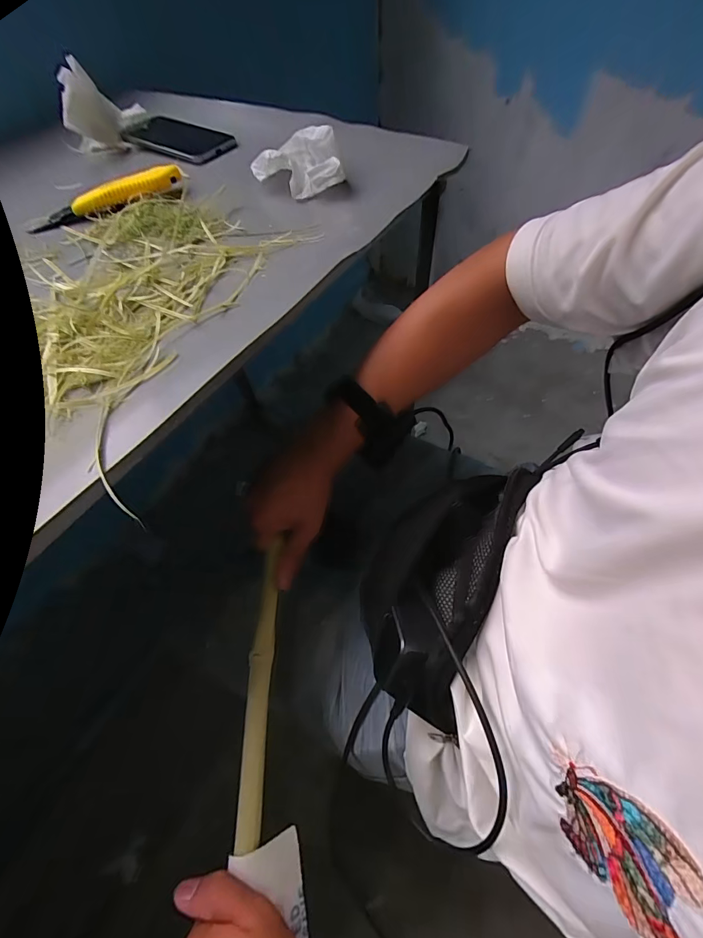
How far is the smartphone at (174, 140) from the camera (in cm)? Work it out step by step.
Edges: (133, 127), (227, 152)
Actual span parallel to the image plane ≈ 13.1 cm
Span in the image = √((227 - 133)² + (152 - 127)²) = 97 px
Focal length ≈ 390 px
Distance from the camera = focal length × actual span / span in the image = 390 × 13.1 / 97 = 52.7 cm
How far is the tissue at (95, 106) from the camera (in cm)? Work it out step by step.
Edges: (64, 56), (148, 118)
Actual span parallel to the image plane ≈ 13.7 cm
Span in the image = √((148 - 64)² + (118 - 56)²) = 104 px
Distance from the camera = focal length × actual span / span in the image = 390 × 13.7 / 104 = 51.4 cm
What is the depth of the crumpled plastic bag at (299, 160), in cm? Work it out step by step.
Edges: (253, 175), (334, 134)
Actual span parallel to the image plane ≈ 9.8 cm
Span in the image = √((334 - 253)² + (175 - 134)²) = 91 px
Distance from the camera = focal length × actual span / span in the image = 390 × 9.8 / 91 = 42.0 cm
